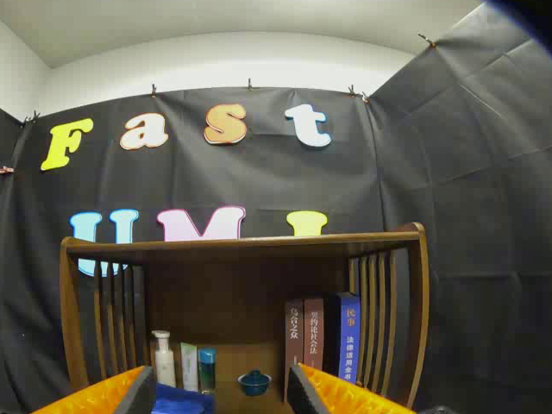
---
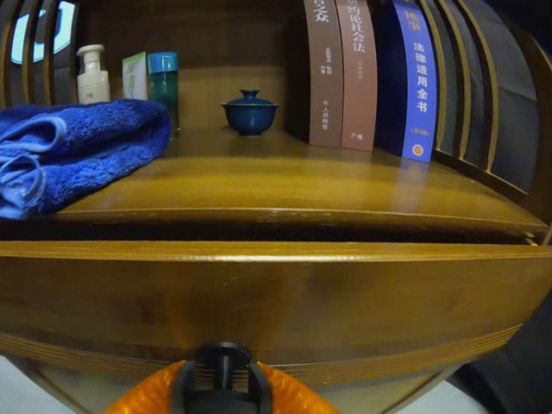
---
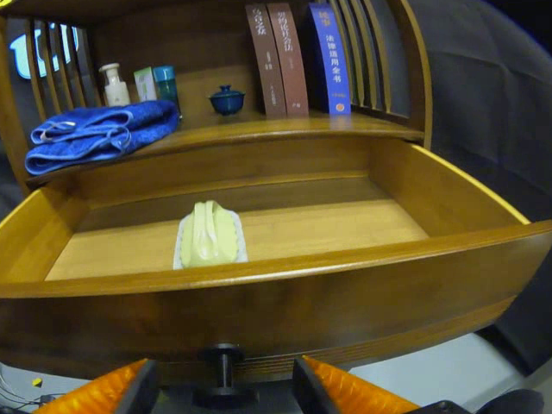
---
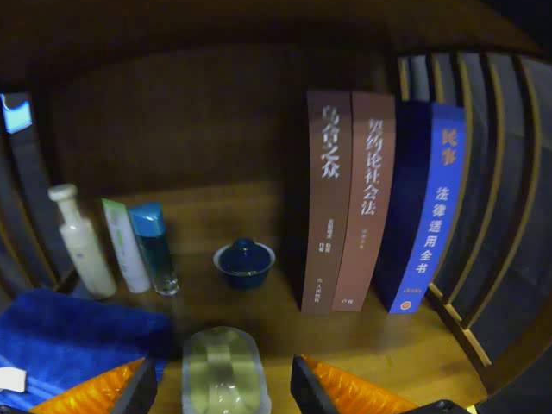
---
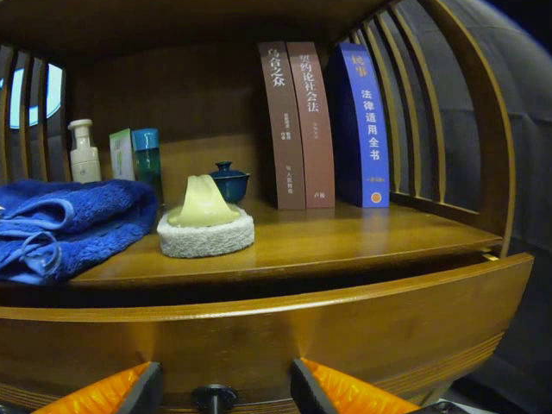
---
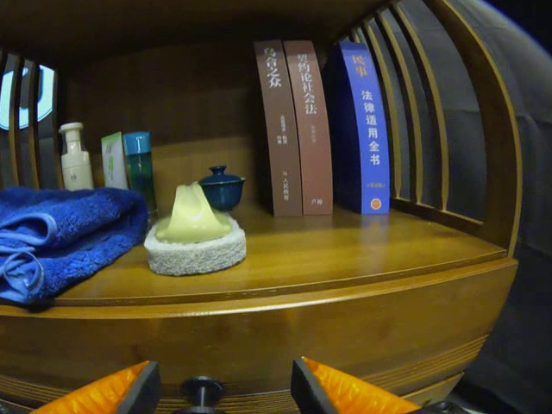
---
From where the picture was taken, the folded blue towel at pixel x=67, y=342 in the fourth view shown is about 0.169 m away.
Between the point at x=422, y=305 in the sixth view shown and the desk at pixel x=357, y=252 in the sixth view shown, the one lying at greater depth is the desk at pixel x=357, y=252 in the sixth view shown.
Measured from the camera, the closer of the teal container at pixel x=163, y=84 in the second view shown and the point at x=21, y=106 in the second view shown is the point at x=21, y=106 in the second view shown.
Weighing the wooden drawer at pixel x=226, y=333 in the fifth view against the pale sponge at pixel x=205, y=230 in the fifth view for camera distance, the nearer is the wooden drawer.
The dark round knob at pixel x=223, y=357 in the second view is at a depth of 0.105 m.
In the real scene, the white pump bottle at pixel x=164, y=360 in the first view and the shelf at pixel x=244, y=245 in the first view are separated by 0.395 m, point to point.
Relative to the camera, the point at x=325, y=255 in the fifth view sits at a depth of 0.180 m.
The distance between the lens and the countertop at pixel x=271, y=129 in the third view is 0.322 m.
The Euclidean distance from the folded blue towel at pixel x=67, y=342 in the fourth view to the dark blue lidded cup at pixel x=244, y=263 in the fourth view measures 0.220 m.
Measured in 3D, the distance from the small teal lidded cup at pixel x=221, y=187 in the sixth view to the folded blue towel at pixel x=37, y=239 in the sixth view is 0.244 m.
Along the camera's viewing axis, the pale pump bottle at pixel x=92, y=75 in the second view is 0.277 m out.
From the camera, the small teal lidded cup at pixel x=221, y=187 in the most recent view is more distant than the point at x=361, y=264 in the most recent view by 0.181 m.
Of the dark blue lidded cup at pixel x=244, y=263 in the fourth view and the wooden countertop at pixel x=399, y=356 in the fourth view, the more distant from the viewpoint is the dark blue lidded cup.
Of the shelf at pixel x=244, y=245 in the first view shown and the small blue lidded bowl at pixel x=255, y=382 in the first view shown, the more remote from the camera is the small blue lidded bowl.
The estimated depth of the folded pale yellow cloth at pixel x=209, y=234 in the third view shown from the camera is 0.264 m.
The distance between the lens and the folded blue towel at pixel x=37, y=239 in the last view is 0.138 m.
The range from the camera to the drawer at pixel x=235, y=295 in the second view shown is 0.099 m.
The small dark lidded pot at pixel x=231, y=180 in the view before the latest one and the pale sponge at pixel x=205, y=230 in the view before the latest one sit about 0.205 m from each other.
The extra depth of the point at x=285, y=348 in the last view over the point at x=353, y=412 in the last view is 0.061 m.
